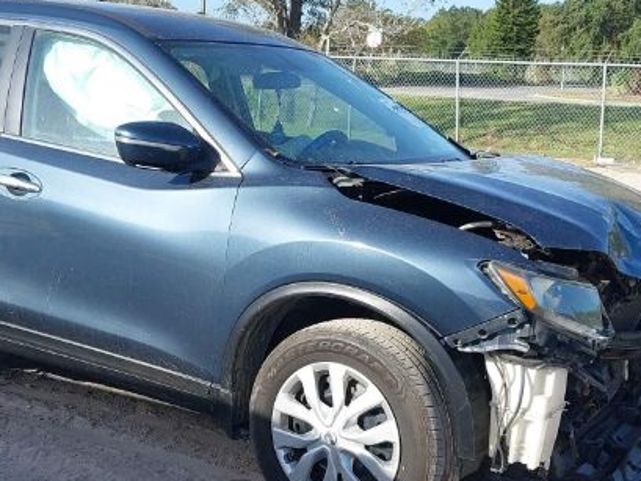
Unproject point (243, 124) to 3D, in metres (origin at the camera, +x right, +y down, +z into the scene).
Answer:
(-0.31, -0.46, 4.52)

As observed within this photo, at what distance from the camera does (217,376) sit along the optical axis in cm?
433

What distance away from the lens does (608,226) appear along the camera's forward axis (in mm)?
4204

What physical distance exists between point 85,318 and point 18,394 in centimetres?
115

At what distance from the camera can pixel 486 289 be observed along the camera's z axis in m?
3.81

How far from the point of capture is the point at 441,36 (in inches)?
3192

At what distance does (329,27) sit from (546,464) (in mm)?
22666

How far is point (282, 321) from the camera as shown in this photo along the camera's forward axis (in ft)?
14.4

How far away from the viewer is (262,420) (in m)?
4.20

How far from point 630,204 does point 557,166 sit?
1.97ft

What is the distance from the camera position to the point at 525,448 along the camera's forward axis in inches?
150

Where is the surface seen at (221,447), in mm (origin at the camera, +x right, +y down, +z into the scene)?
(-443, 927, 4995)

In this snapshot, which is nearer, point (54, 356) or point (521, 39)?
point (54, 356)

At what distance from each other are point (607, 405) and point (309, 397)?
1.25 metres

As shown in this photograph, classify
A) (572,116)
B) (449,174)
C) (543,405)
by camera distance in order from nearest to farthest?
(543,405) → (449,174) → (572,116)

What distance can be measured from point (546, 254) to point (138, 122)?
1.60 metres

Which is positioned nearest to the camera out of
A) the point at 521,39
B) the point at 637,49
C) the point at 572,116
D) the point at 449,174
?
the point at 449,174

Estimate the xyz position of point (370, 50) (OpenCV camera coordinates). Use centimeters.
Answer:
(117, -444, 2690)

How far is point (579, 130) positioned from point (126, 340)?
879 inches

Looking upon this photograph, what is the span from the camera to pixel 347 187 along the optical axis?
13.9 ft

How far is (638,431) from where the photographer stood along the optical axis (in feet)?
14.9

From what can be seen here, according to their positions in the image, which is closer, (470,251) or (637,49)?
(470,251)

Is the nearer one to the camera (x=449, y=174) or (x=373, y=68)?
(x=449, y=174)
